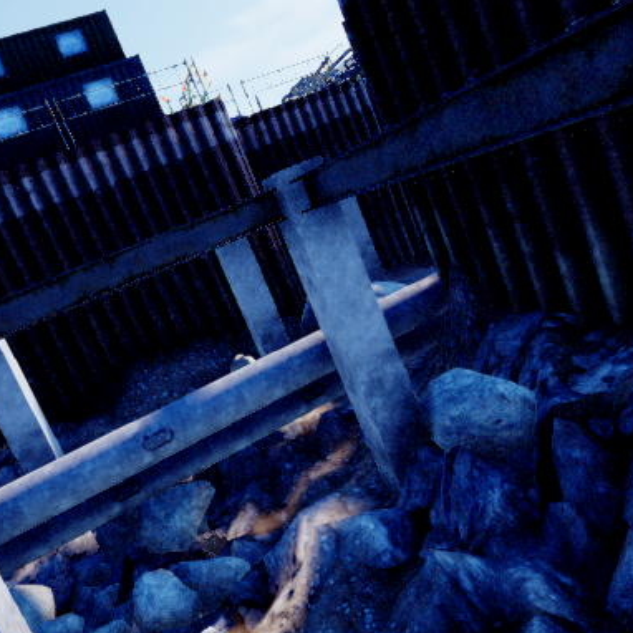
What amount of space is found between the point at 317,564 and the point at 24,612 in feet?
15.2

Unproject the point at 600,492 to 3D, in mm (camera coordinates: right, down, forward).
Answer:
(2296, 1416, 4487)

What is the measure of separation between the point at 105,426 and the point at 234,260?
5.77m

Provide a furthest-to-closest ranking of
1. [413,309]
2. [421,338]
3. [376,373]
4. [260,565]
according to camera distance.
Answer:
[421,338]
[413,309]
[260,565]
[376,373]

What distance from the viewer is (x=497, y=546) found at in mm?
4766

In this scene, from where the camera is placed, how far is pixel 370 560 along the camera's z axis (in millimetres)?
5556

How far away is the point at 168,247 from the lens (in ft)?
18.9

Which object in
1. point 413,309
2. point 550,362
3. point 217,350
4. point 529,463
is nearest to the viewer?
point 529,463

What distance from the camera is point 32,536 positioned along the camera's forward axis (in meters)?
7.64

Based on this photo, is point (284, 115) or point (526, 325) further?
point (284, 115)

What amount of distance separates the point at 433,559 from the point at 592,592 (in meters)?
1.22

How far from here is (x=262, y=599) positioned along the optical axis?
6.82 metres

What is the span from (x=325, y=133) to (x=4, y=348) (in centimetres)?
1460

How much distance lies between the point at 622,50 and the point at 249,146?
724 inches

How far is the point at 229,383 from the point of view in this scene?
800 centimetres

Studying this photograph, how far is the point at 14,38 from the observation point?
17.2 meters

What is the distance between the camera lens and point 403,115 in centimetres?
741

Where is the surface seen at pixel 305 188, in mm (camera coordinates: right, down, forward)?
(-130, -1468, 5931)

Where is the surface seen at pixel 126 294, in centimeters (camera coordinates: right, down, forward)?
(-529, -66, 1450)

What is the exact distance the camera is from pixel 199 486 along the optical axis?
8.99m

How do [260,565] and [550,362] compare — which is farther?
[260,565]

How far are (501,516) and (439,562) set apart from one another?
89 centimetres
